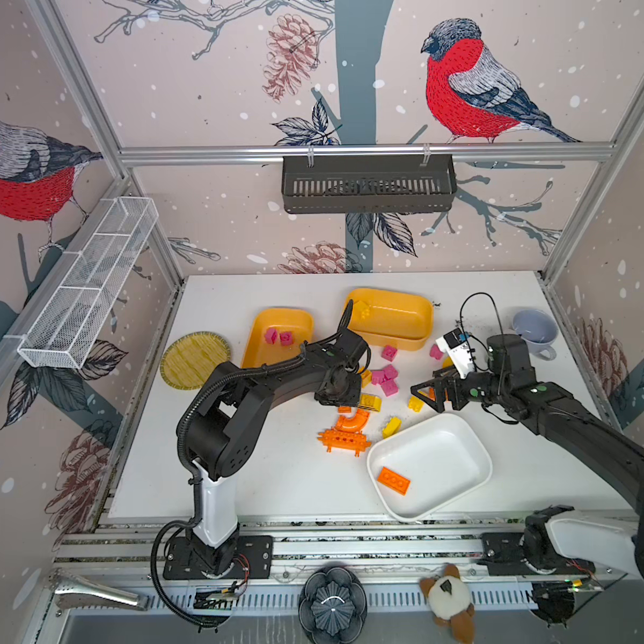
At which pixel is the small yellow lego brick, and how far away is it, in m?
(392, 427), 0.892 m
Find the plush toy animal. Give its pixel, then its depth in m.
(448, 595), 0.676 m
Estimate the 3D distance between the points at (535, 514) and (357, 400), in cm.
38.7
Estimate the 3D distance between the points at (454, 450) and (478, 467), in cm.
6.3
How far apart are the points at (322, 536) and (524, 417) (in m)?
0.46
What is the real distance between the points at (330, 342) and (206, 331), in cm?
46.0
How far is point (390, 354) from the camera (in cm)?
103.7
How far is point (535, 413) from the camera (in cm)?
60.2
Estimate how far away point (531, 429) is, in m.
0.62
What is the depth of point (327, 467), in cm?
87.8
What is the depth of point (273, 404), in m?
0.58
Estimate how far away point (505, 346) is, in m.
0.67
